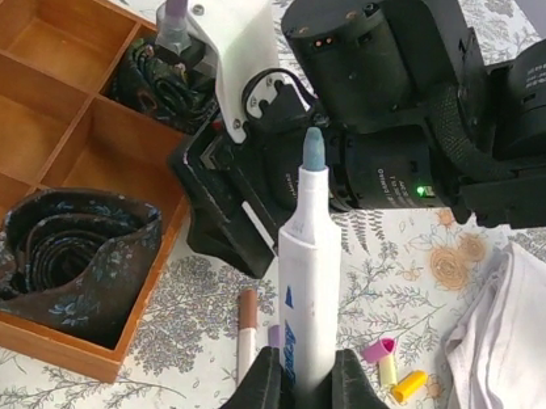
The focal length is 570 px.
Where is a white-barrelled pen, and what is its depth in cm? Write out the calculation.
Location: (307, 281)
Endpoints: (281, 337), (335, 337)
Span in the image = 335 - 281 = 54 px
Real span ≈ 1.1 cm
Depth = focal length × real span / span in the image = 570 × 1.1 / 54 = 11.6 cm
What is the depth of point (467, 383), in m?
0.451
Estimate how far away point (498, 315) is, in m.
0.485
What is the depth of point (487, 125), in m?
0.264
